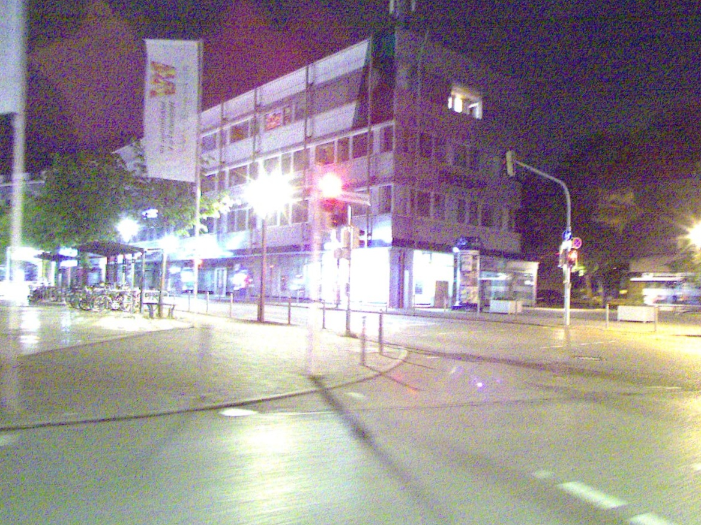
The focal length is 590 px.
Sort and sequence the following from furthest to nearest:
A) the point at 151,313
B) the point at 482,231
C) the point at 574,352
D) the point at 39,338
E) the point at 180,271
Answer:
the point at 180,271 > the point at 482,231 > the point at 151,313 > the point at 574,352 > the point at 39,338

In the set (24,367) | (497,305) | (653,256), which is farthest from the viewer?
(653,256)

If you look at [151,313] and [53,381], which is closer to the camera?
[53,381]

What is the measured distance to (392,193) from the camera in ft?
116

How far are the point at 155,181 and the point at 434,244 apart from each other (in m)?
20.3

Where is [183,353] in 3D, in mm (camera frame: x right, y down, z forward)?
(-3167, 1659, 11264)

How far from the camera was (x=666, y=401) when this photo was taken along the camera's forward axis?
789 cm

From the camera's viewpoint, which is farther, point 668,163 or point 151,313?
point 668,163

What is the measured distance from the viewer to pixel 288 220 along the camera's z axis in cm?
4273

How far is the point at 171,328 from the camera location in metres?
15.2

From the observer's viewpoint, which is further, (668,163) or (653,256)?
(668,163)

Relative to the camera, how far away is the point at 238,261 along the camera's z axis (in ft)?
165

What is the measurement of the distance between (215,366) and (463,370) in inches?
170

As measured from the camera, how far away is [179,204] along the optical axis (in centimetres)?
2034

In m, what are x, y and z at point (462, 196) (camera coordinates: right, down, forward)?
(7.46, -4.25, 39.35)

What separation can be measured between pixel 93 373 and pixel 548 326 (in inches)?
647

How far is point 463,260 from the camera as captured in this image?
33.7m

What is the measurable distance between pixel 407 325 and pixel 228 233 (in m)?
30.5

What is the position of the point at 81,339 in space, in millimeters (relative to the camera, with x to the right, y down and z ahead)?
(-5619, 1556, 12464)

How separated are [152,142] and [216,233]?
109 feet

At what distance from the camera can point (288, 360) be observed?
35.8ft

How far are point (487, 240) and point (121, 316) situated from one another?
1098 inches

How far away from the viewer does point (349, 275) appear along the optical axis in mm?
41911
